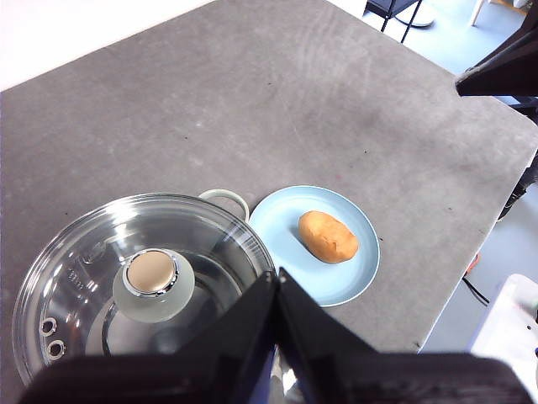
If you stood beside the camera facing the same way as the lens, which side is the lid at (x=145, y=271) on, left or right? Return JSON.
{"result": "left"}
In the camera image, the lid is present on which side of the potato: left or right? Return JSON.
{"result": "left"}
